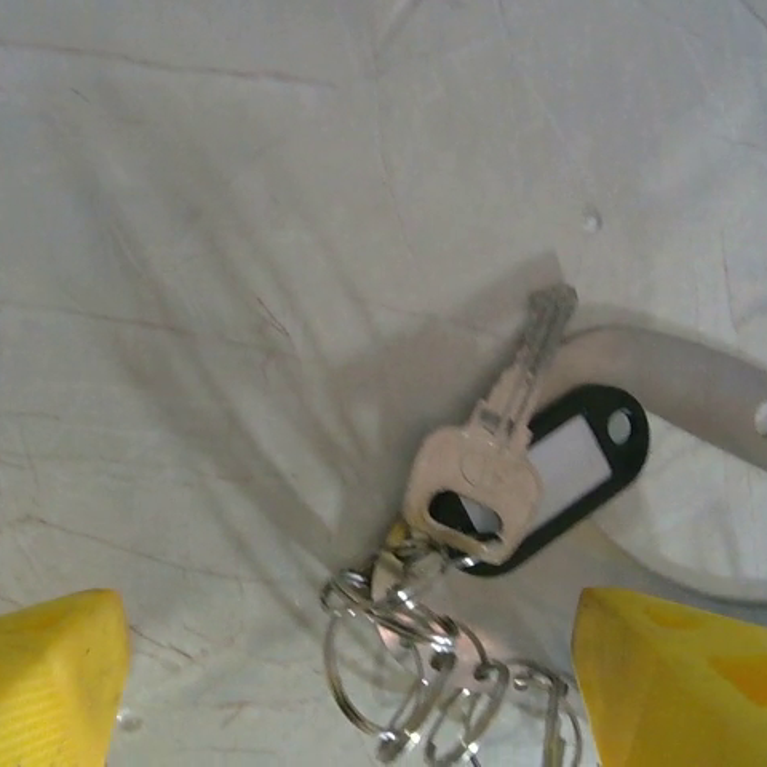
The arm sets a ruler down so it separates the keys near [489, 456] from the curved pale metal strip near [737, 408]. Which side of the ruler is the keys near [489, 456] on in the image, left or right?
Left.
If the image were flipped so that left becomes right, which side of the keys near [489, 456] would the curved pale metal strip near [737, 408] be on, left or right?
Left.
